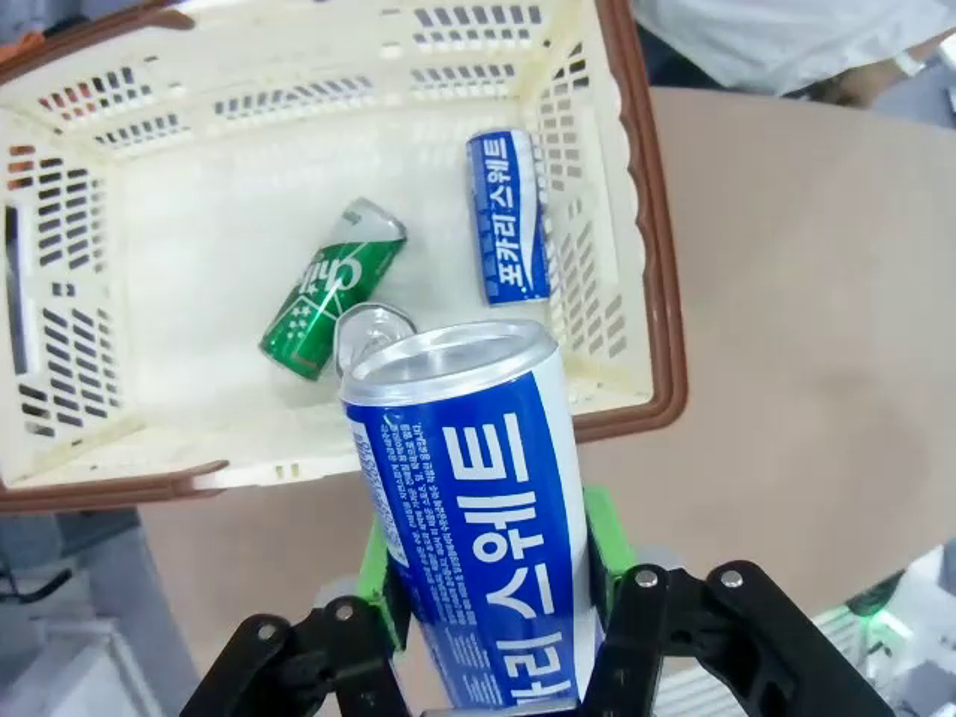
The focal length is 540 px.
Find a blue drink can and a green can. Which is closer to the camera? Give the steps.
Blue drink can: at (471, 508), depth ≈ 11.4 cm
Green can: at (329, 289), depth ≈ 36.6 cm
Comparison: 11.4 < 36.6
Answer: blue drink can
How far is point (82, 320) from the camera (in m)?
0.325
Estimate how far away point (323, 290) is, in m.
0.365
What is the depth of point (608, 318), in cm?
31.2
